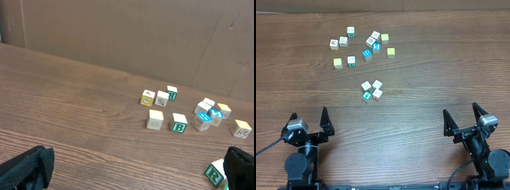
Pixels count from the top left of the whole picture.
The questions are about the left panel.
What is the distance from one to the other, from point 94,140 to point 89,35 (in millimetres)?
432

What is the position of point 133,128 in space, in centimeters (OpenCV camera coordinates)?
(1.4, 7.4, 37.2)

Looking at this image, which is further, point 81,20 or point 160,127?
point 81,20

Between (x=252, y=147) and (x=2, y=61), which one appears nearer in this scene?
(x=252, y=147)

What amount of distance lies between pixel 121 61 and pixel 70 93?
0.862 feet

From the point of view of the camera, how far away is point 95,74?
0.566 meters

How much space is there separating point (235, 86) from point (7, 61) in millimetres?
758

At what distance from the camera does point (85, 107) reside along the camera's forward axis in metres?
0.407

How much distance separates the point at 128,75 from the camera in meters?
0.608

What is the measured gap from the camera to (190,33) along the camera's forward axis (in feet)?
1.802

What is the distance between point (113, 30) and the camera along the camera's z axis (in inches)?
23.53

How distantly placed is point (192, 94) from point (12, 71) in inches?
21.88

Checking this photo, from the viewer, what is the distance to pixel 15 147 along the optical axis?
28.1 centimetres

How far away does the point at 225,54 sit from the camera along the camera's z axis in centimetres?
55.8

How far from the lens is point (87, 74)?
0.558 meters

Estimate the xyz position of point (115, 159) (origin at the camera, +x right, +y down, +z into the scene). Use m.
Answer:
(-0.019, 0.112, 0.295)

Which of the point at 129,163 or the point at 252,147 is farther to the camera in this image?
the point at 252,147
